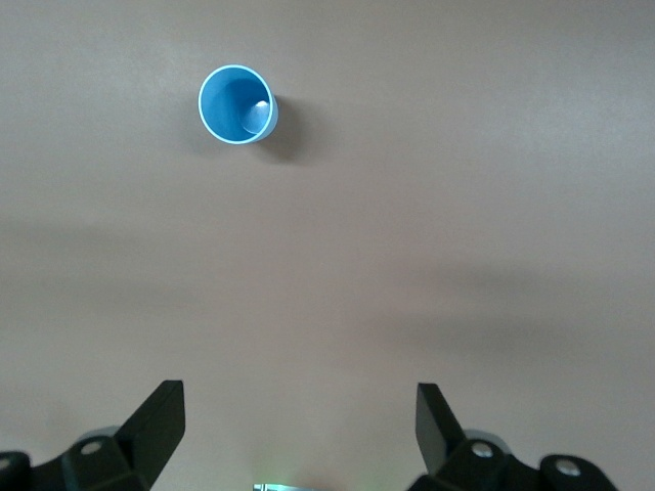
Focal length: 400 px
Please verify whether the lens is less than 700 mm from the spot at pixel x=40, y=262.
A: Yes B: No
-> A
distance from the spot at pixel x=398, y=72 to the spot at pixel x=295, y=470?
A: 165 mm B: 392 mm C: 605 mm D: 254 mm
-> C
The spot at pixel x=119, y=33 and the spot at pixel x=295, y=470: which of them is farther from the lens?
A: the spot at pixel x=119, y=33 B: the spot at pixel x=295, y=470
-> B
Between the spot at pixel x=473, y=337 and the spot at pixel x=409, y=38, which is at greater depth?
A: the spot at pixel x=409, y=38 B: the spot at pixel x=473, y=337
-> B
